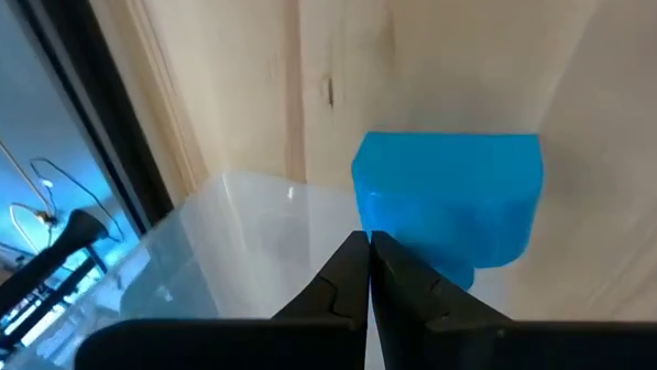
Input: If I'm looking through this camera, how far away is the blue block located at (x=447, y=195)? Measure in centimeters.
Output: 10.4 centimeters
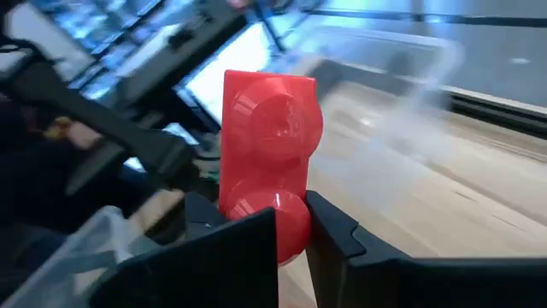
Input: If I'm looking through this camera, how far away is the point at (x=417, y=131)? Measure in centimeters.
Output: 31.6 centimeters
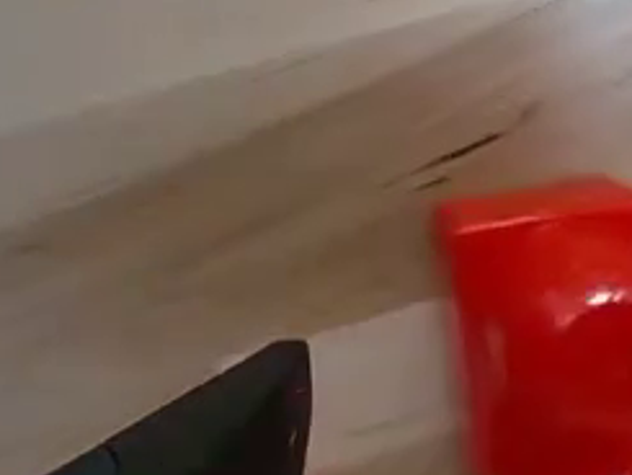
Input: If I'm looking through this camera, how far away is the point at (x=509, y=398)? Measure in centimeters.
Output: 11.6 centimeters
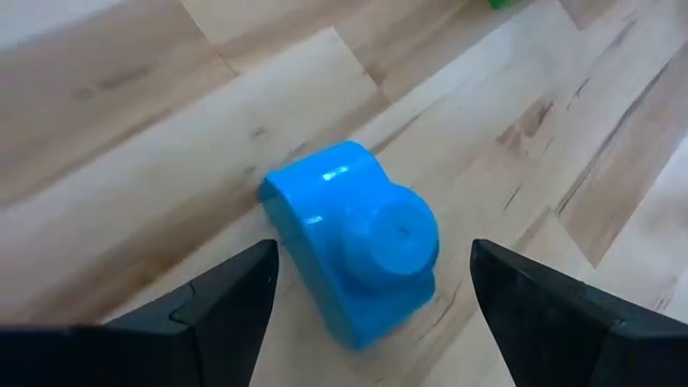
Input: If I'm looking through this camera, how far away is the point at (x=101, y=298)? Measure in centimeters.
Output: 10.7 centimeters
